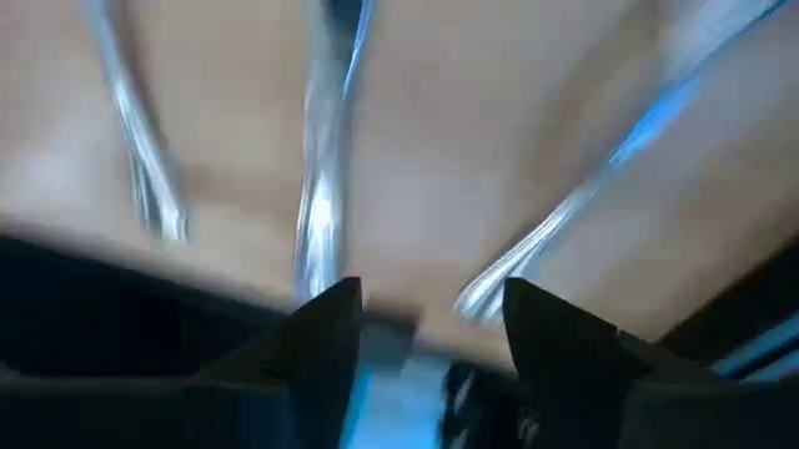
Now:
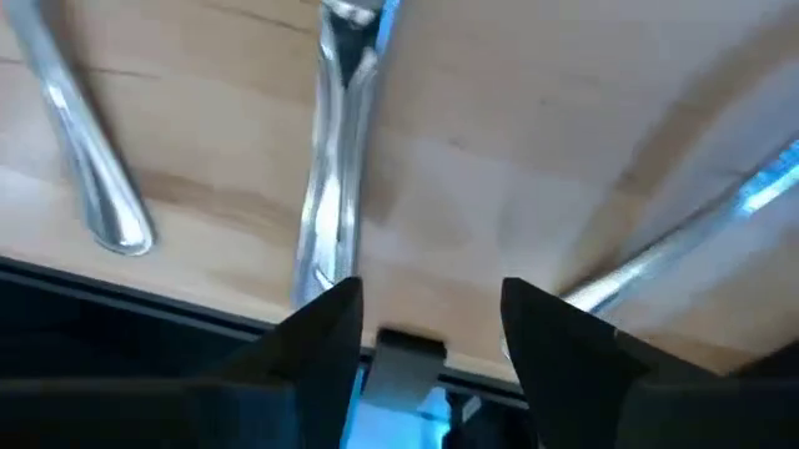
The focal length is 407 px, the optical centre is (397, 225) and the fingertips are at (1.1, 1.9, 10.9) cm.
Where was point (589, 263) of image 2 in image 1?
[514, 230]
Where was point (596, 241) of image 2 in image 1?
[517, 213]
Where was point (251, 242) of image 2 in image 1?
[263, 234]
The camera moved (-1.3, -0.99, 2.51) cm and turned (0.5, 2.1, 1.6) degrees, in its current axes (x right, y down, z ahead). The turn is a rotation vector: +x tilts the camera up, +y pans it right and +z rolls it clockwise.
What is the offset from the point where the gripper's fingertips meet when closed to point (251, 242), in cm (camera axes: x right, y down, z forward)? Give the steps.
Match in image 1: (263, 234)
Lens distortion: small
Corrected for the turn = (263, 234) rotated by (-0.5, -2.1, -1.6) degrees = (247, 242)
Disparity in x = 247 - 251 = -4 px, too small to triangulate
Depth by eye ≈ 13.0 cm
Right of the camera = (x - centre x) × depth / focal length = (251 - 397) × 13.0 / 407 = -4.7 cm
Down from the camera = (y - centre y) × depth / focal length = (242 - 225) × 13.0 / 407 = 0.5 cm
Offset = (right, down, depth) - fingertips = (-4.7, 0.5, 13.0) - (1.1, 1.9, 10.9) = (-5.8, -1.4, 2.1) cm
Would the fingertips close on that exact spot? no
